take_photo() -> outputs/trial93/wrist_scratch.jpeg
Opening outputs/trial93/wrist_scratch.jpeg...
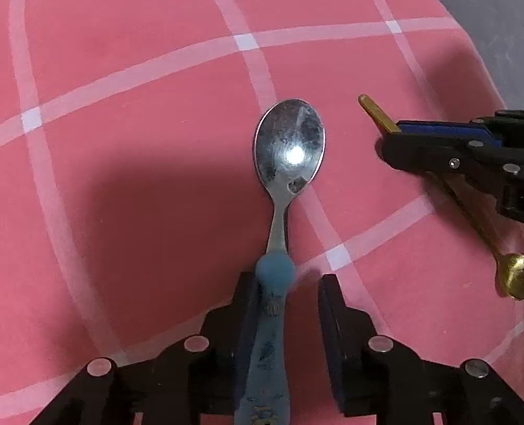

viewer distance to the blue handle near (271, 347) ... 12 cm.
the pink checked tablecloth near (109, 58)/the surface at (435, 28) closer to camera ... The pink checked tablecloth near (109, 58).
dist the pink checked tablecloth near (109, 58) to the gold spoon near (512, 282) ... 24 cm.
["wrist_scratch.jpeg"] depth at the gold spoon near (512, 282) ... 15 cm.
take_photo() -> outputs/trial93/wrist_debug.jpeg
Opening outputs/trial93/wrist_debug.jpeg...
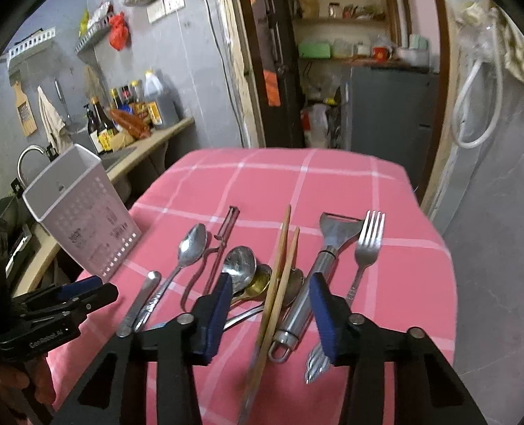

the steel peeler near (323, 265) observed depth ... 18 cm.
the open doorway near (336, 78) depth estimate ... 147 cm.
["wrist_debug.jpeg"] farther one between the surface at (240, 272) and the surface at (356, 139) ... The surface at (356, 139).
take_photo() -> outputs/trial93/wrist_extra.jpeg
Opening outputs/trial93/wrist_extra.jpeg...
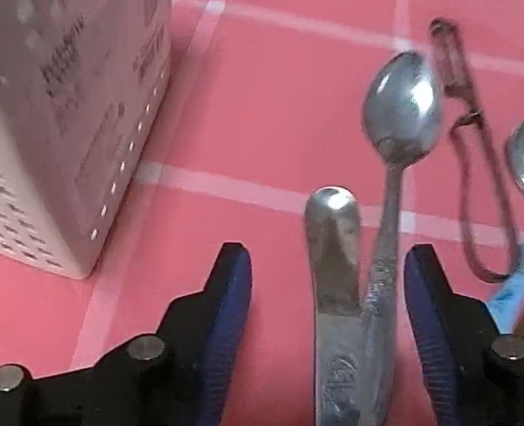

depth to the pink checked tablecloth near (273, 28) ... 23 cm.
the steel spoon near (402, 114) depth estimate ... 19 cm.
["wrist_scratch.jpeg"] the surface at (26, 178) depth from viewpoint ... 11 cm.
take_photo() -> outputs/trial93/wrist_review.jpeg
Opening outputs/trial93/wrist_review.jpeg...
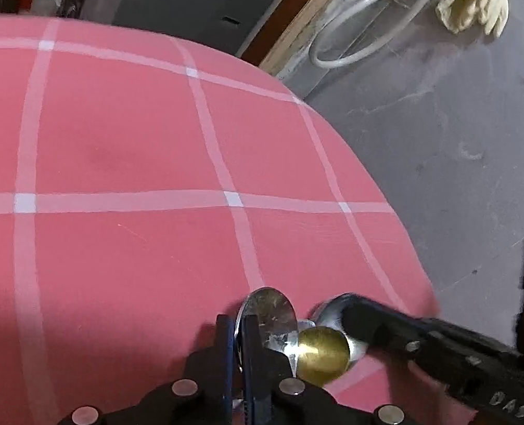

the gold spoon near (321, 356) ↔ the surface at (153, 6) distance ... 99 cm.
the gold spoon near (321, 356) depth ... 12 cm.
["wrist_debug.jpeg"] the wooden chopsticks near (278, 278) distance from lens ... 19 cm.
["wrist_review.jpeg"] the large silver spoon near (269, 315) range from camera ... 13 cm.
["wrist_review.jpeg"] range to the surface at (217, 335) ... 10 cm.
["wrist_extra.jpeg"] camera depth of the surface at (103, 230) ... 16 cm.
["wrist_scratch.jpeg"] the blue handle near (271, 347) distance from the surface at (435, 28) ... 22 cm.
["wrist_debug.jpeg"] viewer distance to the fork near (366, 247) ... 20 cm.
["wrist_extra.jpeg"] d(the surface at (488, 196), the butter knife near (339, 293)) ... 8 cm.
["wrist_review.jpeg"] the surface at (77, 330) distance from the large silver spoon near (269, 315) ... 8 cm.
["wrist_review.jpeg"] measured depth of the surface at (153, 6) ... 77 cm.
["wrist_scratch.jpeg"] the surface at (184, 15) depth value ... 13 cm.
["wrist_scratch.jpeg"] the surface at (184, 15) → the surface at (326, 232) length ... 12 cm.
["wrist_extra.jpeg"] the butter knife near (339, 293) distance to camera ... 16 cm.
